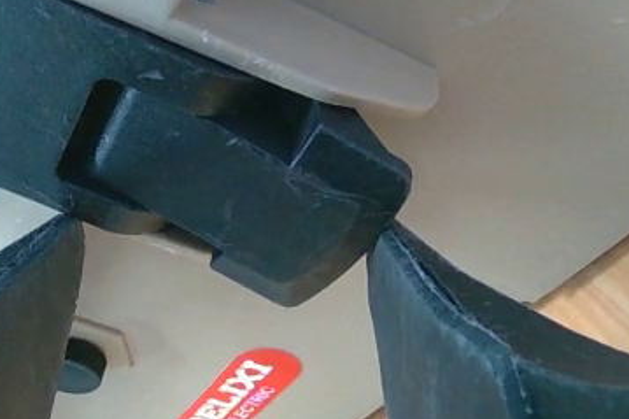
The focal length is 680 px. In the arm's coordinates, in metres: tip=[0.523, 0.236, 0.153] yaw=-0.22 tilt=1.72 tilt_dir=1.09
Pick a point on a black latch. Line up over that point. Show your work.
Black latch: at (11, 85)
Spot straight below the gripper: (624, 412)
Offset right in the image ≈ 0.019 m (measured parallel to the ground, though from here the point appears left of the landing spot)
Offset up in the image ≈ -0.012 m (measured parallel to the ground, though from here the point appears above the landing spot)
Image right, in the arm's axes = (cos(yaw), sin(yaw)) = (cos(-0.22), sin(-0.22)) = (0.976, -0.218)
Image up, in the arm's axes = (-sin(yaw), cos(yaw)) = (0.218, 0.976)
Move = offset right * image right + offset up * image up = 0.019 * (0.976, -0.218) + (-0.012) * (0.218, 0.976) = (0.016, -0.016) m
Goal = tip + move = (0.523, 0.236) + (0.016, -0.016) = (0.539, 0.220) m
Length of the move = sqrt(0.016^2 + (-0.016)^2) = 0.023 m
Lined up to begin with (within 0.02 m)? 0.023 >= 0.02, so no
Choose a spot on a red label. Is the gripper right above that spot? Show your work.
Red label: at (260, 374)
Spot straight below the gripper: (624, 412)
Offset right in the image ≈ -0.077 m
Offset up in the image ≈ 0.039 m
Image right, in the arm's axes = (cos(yaw), sin(yaw)) = (cos(-0.22), sin(-0.22)) = (0.976, -0.218)
Image up, in the arm's axes = (-sin(yaw), cos(yaw)) = (0.218, 0.976)
Move = offset right * image right + offset up * image up = -0.077 * (0.976, -0.218) + 0.039 * (0.218, 0.976) = (-0.067, 0.055) m
Goal = tip + move = (0.523, 0.236) + (-0.067, 0.055) = (0.456, 0.291) m
Length of the move = sqrt((-0.067)^2 + 0.055^2) = 0.087 m
Lined up (within 0.02 m)? 0.087 >= 0.02, so no
